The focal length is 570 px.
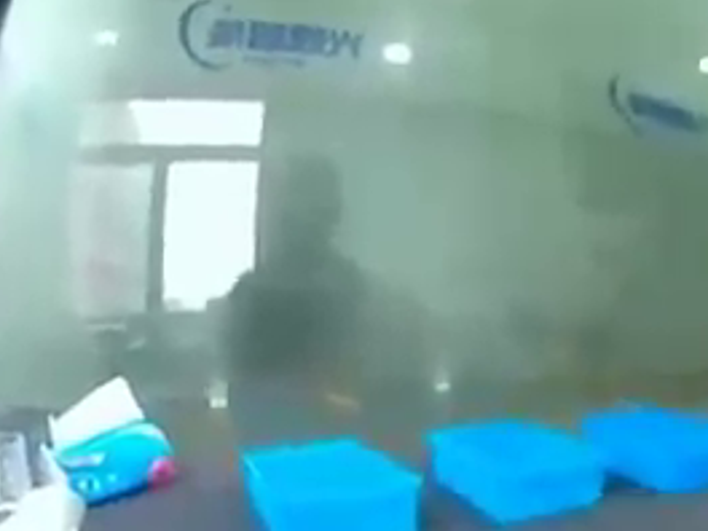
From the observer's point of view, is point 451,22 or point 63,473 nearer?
point 63,473

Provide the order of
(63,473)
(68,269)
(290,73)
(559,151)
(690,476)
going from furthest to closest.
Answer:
(559,151)
(290,73)
(68,269)
(63,473)
(690,476)

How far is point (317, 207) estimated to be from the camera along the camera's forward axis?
2.313ft

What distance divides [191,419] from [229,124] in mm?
350

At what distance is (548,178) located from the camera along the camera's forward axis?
77.9 cm

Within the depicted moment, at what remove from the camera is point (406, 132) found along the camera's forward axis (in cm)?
73.4

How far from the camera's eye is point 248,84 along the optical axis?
69.1 centimetres

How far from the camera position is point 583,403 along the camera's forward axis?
0.776 m

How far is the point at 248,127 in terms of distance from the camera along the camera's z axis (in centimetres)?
69.0

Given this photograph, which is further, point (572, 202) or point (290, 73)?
point (572, 202)

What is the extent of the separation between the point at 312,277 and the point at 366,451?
0.248 m

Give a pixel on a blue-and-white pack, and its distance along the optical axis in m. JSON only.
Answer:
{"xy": [113, 457], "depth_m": 0.529}

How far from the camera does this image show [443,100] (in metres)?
0.749

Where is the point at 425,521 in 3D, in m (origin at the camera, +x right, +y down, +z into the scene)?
(0.053, 0.215, 0.447)

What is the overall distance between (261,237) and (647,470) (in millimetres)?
508

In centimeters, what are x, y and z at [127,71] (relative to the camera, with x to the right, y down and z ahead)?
(-30.2, -25.2, 65.7)

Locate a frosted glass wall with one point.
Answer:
(476,167)

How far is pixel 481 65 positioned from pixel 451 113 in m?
0.089

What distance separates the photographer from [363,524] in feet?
1.288
